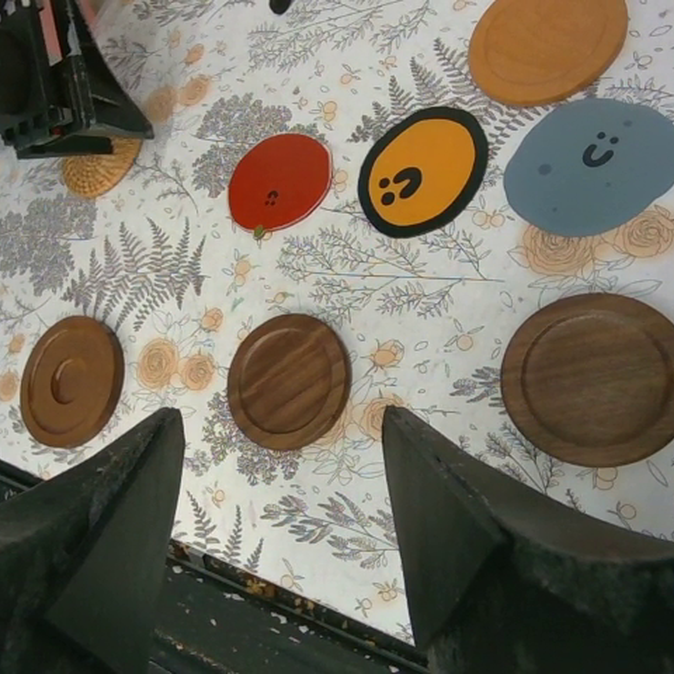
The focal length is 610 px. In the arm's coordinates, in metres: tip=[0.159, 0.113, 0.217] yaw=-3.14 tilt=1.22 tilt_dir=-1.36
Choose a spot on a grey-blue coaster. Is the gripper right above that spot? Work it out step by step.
Grey-blue coaster: at (596, 164)
Spot straight below the gripper: (484, 474)
Error right in the picture ≈ 0.076 m
Error up in the picture ≈ 0.166 m
Picture right, in the arm's axes = (cos(yaw), sin(yaw)) = (cos(-3.14), sin(-3.14)) = (-1.000, -0.002)
Picture up, in the arm's axes = (-sin(yaw), cos(yaw)) = (0.002, -1.000)
Move = error right * picture right + error up * picture up = 0.076 * (-1.000, -0.002) + 0.166 * (0.002, -1.000) = (-0.076, -0.166) m
Target = tip + move = (0.159, 0.113) + (-0.076, -0.166) = (0.083, -0.053) m
Distance to move = sqrt((-0.076)^2 + (-0.166)^2) = 0.183 m
Lined up (within 0.02 m)? 0.183 >= 0.02, so no
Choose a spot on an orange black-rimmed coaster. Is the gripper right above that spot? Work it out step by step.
Orange black-rimmed coaster: at (421, 172)
Spot straight below the gripper: (484, 474)
Error right in the picture ≈ -0.022 m
Error up in the picture ≈ 0.190 m
Picture right, in the arm's axes = (cos(yaw), sin(yaw)) = (cos(-3.14), sin(-3.14)) = (-1.000, -0.002)
Picture up, in the arm's axes = (-sin(yaw), cos(yaw)) = (0.002, -1.000)
Move = error right * picture right + error up * picture up = -0.022 * (-1.000, -0.002) + 0.190 * (0.002, -1.000) = (0.022, -0.190) m
Target = tip + move = (0.159, 0.113) + (0.022, -0.190) = (0.181, -0.077) m
Distance to move = sqrt(0.022^2 + (-0.190)^2) = 0.191 m
Lined up (within 0.02 m)? 0.191 >= 0.02, so no
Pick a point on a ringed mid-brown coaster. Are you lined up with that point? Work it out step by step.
Ringed mid-brown coaster: at (600, 365)
Spot straight below the gripper: (484, 474)
Error right in the picture ≈ 0.063 m
Error up in the picture ≈ 0.051 m
Picture right, in the arm's axes = (cos(yaw), sin(yaw)) = (cos(-3.14), sin(-3.14)) = (-1.000, -0.002)
Picture up, in the arm's axes = (-sin(yaw), cos(yaw)) = (0.002, -1.000)
Move = error right * picture right + error up * picture up = 0.063 * (-1.000, -0.002) + 0.051 * (0.002, -1.000) = (-0.063, -0.051) m
Target = tip + move = (0.159, 0.113) + (-0.063, -0.051) = (0.096, 0.062) m
Distance to move = sqrt((-0.063)^2 + (-0.051)^2) = 0.081 m
Lined up (within 0.02 m)? 0.081 >= 0.02, so no
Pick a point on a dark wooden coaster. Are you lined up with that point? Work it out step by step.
Dark wooden coaster: at (70, 392)
Spot straight below the gripper: (484, 474)
Error right in the picture ≈ -0.320 m
Error up in the picture ≈ 0.078 m
Picture right, in the arm's axes = (cos(yaw), sin(yaw)) = (cos(-3.14), sin(-3.14)) = (-1.000, -0.002)
Picture up, in the arm's axes = (-sin(yaw), cos(yaw)) = (0.002, -1.000)
Move = error right * picture right + error up * picture up = -0.320 * (-1.000, -0.002) + 0.078 * (0.002, -1.000) = (0.320, -0.077) m
Target = tip + move = (0.159, 0.113) + (0.320, -0.077) = (0.479, 0.036) m
Distance to move = sqrt(0.320^2 + (-0.077)^2) = 0.329 m
Lined up (within 0.02 m)? 0.329 >= 0.02, so no
